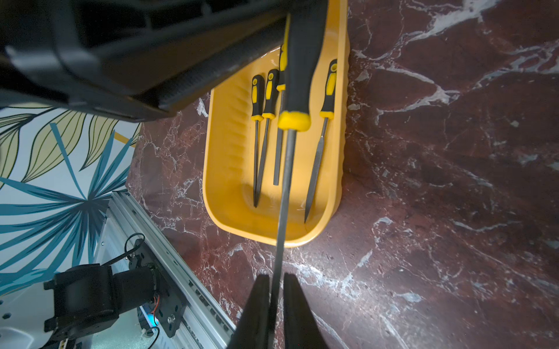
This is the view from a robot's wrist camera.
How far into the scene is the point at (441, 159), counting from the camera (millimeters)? about 172 mm
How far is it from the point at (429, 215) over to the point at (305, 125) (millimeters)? about 168 mm
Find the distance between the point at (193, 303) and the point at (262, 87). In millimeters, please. about 347 mm
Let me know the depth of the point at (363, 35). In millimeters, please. about 219 mm
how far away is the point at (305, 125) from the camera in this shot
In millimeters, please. about 74 mm
